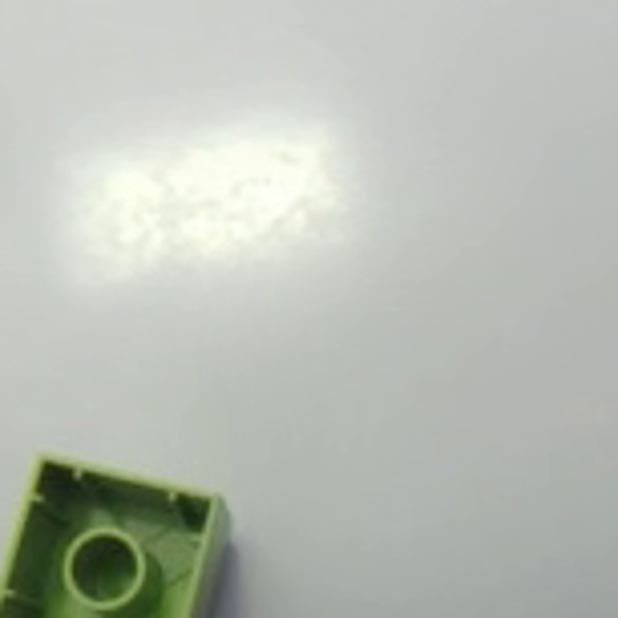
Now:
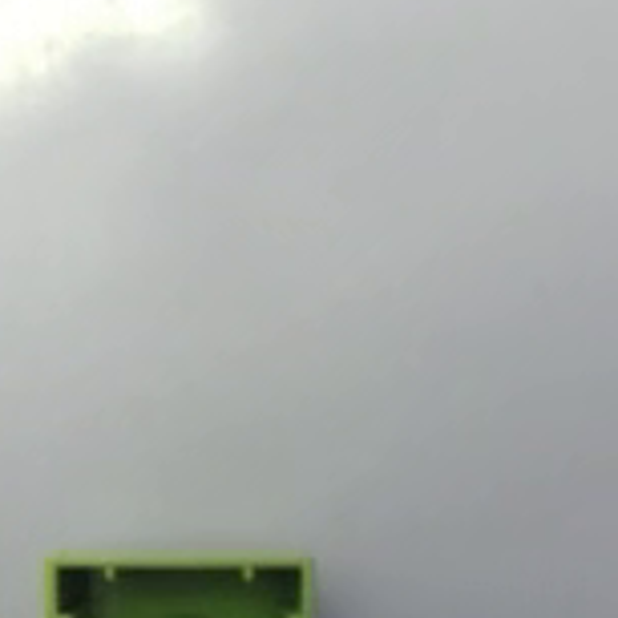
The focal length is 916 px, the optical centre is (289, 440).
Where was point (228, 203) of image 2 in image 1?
[253, 232]
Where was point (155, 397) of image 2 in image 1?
[181, 357]
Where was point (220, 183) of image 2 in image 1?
[249, 218]
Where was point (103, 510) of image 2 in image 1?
[130, 431]
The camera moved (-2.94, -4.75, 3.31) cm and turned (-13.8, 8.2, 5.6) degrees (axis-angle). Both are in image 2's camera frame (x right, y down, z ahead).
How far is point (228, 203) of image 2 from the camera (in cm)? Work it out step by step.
Same point in image 1: (253, 232)
Lens distortion: small
Corrected for the turn = (253, 232) rotated by (13.8, -8.2, -5.6) degrees = (76, -13)
Disparity in y = -13 − 203 = -216 px
Pixels from centre = -13 − 440 = -453 px
Depth = (focal length × move down − pixels from centre × move ahead) / disparity = (916 × (-4.75) − (-453) × 3.31) / (-216) = (-4351 − (-1499.43)) / (-216) = -2851.57 / (-216) = 13.2 cm
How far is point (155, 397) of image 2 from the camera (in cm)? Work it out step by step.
Same point in image 1: (181, 357)
Lens distortion: small
Corrected for the turn = (181, 357) rotated by (13.8, -8.2, -5.6) degrees = (15, 138)
Disparity in y = 138 − 397 = -259 px
Pixels from centre = 138 − 440 = -302 px
Depth = (focal length × move down − pixels from centre × move ahead) / disparity = (916 × (-4.75) − (-302) × 3.31) / (-259) = (-4351 − (-999.62)) / (-259) = -3351.38 / (-259) = 12.9 cm
